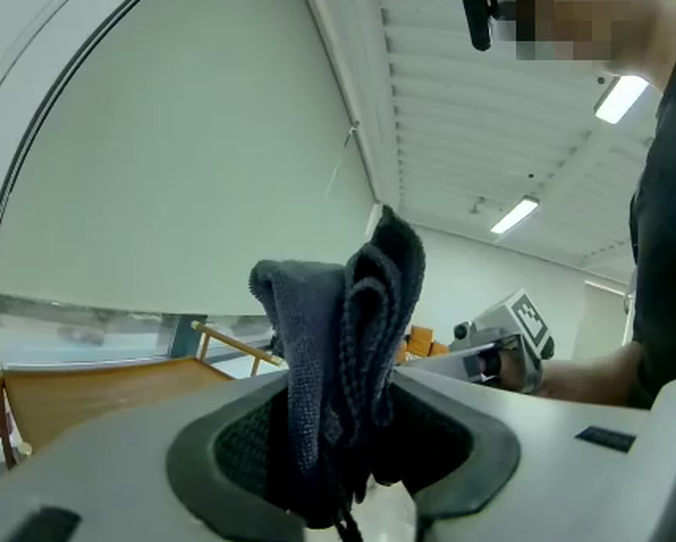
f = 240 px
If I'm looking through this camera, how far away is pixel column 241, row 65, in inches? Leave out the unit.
32.6

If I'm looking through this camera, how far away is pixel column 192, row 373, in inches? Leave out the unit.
29.0

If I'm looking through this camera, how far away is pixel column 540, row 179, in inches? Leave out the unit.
88.4

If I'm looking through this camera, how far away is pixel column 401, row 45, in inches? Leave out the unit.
56.7

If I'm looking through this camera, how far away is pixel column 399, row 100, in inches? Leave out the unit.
80.9

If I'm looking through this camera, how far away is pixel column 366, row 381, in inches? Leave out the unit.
3.5

